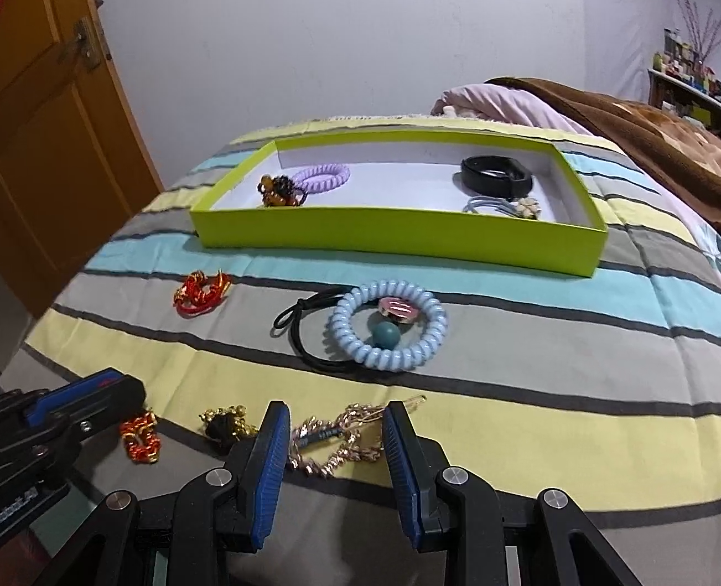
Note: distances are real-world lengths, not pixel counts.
The spot at pixel <158, 491> lies at a distance from the spot at pixel <422, 563> of about 111 mm.
Of the spot at pixel <57, 327> and the spot at pixel <485, 390>, the one in front from the camera's view is the spot at pixel <485, 390>.
Between the spot at pixel <273, 428> and the spot at pixel <57, 327>, the distance is 257 mm.
Looking through the camera, the spot at pixel <273, 428> is about 97 mm away.
